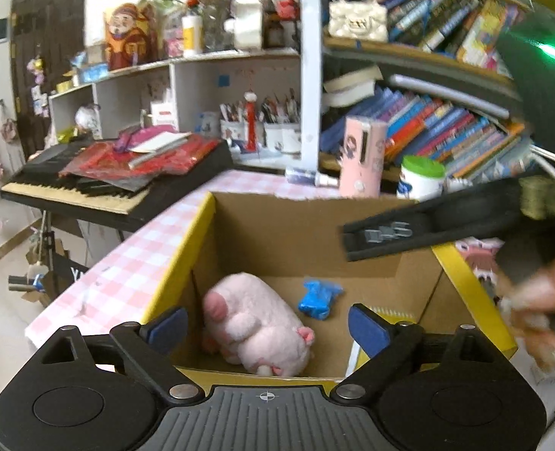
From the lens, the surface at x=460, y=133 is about 55.9 centimeters away.
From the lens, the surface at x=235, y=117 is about 84.7 centimeters away.
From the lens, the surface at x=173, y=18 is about 77.6 centimeters away.
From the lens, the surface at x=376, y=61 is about 57.9 centimeters away.
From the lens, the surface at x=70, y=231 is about 172.8 centimeters away.
